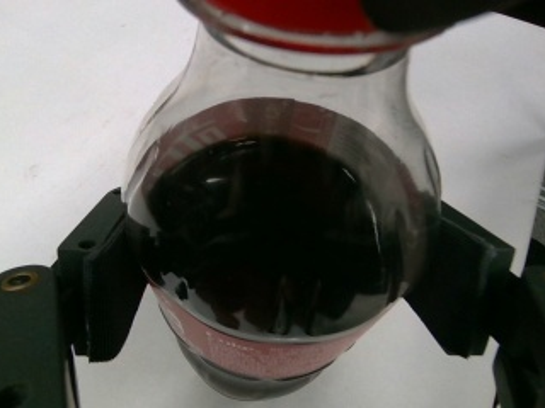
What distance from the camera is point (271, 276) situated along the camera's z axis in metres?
0.07

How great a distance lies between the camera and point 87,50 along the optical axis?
28.7 cm

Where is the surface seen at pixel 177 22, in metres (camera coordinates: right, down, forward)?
(-0.084, -0.160, 0.319)

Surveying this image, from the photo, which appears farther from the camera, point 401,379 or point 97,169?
point 97,169

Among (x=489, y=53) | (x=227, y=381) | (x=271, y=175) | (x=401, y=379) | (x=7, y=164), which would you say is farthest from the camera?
(x=489, y=53)

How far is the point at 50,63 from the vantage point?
274 millimetres

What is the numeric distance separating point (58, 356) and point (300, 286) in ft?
0.14

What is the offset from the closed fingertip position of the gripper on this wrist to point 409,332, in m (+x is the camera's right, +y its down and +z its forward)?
(0.070, 0.065, 0.085)

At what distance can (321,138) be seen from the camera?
67 millimetres

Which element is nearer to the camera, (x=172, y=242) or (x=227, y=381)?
(x=172, y=242)

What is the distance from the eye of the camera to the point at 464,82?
31.0cm

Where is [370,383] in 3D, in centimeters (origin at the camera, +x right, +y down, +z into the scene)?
(4.7, 8.6, 18.1)

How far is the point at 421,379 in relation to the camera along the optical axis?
0.19 metres

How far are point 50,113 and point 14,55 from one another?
0.08 metres

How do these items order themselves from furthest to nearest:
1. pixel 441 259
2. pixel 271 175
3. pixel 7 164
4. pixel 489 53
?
pixel 489 53, pixel 7 164, pixel 441 259, pixel 271 175

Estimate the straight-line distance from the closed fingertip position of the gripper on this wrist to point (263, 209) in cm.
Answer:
4.4

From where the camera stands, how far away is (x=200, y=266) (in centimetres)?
7.1

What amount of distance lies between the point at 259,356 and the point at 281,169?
0.04 metres

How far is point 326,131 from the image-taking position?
0.07 meters

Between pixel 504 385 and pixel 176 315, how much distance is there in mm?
67

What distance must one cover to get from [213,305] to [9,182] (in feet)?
0.69

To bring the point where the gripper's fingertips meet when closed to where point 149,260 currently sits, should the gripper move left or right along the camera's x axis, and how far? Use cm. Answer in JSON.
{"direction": "left", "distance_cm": 2.6}

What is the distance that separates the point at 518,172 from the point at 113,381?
0.916 feet

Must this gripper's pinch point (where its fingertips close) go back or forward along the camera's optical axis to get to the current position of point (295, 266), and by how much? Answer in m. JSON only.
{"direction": "back", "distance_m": 0.042}

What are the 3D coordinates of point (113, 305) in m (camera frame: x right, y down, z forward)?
(-0.034, 0.022, 0.077)

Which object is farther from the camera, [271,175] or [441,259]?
[441,259]

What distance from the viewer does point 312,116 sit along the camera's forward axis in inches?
2.58
